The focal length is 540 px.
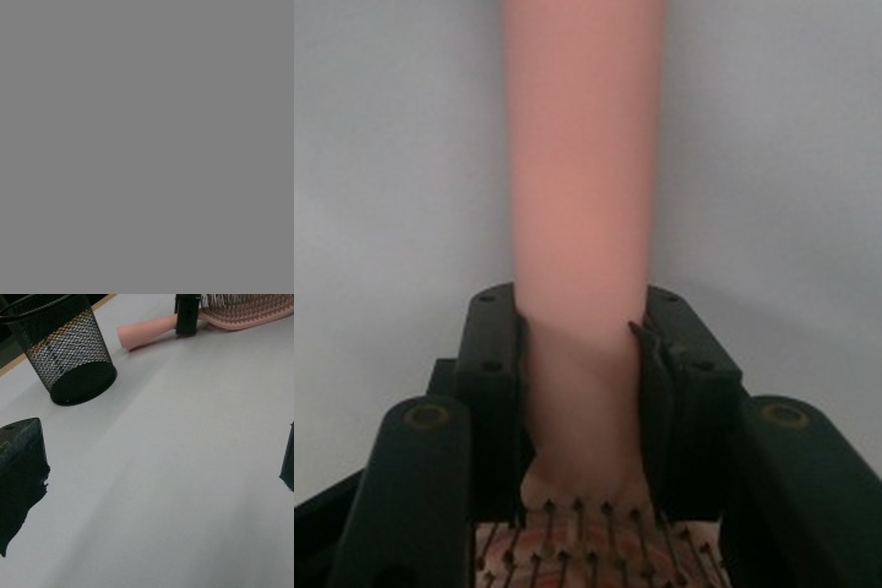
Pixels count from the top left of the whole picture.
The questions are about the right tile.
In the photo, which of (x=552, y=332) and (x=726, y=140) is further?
(x=726, y=140)

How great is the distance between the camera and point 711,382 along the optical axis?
2.72 inches

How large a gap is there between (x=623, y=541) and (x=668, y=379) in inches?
0.97

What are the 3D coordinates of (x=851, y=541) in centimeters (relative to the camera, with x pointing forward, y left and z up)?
(5.1, -2.3, -2.2)

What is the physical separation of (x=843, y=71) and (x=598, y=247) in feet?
0.229

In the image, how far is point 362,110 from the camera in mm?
107

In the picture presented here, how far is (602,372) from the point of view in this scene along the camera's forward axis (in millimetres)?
78

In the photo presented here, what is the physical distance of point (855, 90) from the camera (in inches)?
4.32

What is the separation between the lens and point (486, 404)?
6.6cm

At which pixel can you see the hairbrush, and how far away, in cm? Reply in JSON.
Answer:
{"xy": [579, 183], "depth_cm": 7.2}

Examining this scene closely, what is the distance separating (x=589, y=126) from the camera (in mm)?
71

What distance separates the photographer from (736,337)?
109 millimetres

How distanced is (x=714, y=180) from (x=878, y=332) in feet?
0.141

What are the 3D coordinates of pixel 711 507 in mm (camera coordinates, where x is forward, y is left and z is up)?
(74, -16, -28)

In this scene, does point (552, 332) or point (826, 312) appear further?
point (826, 312)

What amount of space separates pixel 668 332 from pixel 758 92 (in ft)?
0.190

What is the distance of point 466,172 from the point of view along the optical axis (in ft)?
0.354

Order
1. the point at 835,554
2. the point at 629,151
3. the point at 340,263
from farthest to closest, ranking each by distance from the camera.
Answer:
1. the point at 340,263
2. the point at 629,151
3. the point at 835,554
